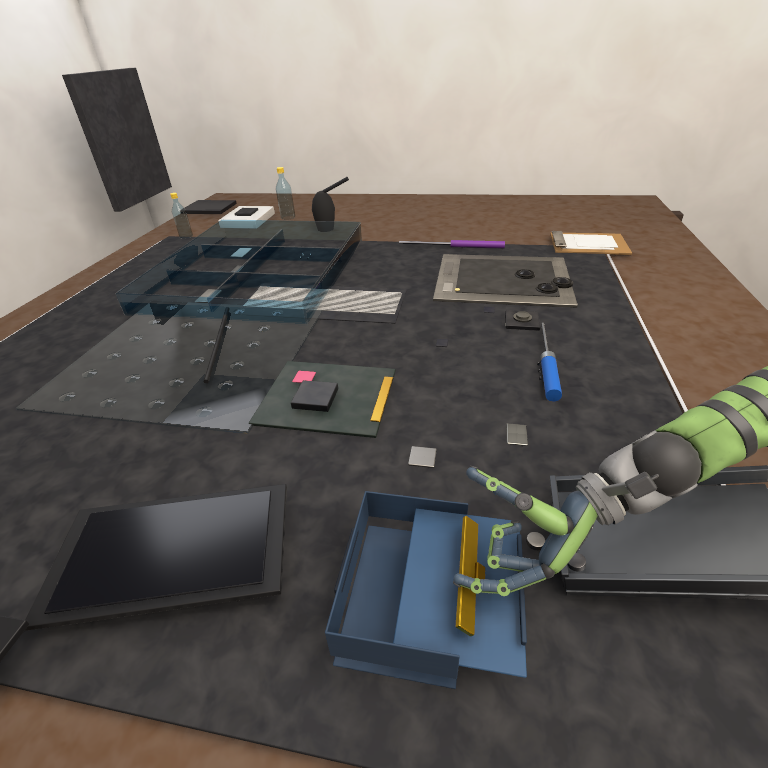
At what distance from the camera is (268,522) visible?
2.460 feet

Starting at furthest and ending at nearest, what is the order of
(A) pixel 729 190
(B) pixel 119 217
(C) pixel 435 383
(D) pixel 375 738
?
(B) pixel 119 217 > (A) pixel 729 190 > (C) pixel 435 383 > (D) pixel 375 738

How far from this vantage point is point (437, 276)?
1.571 meters

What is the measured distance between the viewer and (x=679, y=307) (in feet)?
4.423

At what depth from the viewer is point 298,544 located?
759 millimetres

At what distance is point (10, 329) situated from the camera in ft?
4.673

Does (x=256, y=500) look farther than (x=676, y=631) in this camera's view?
Yes

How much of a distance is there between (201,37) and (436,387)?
237.5cm

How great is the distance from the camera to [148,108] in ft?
8.446

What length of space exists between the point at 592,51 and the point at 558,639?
242.9 cm

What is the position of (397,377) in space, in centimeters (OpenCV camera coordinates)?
(3.2, -1.6, 111.7)

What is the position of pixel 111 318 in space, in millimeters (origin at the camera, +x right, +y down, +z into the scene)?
(-838, -201, 1431)

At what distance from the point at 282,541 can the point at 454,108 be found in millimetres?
2308

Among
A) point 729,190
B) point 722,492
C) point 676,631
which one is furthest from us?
point 729,190

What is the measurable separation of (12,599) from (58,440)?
375 millimetres

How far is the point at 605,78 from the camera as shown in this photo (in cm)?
212.0

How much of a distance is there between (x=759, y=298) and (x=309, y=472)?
285.0 cm

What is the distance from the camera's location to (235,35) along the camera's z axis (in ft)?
7.517

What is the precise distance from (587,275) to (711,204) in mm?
1386

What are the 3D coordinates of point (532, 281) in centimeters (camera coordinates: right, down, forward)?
(47.1, -32.5, 147.5)

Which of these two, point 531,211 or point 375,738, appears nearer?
point 375,738

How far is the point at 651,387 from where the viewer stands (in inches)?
41.08

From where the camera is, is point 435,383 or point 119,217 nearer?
point 435,383
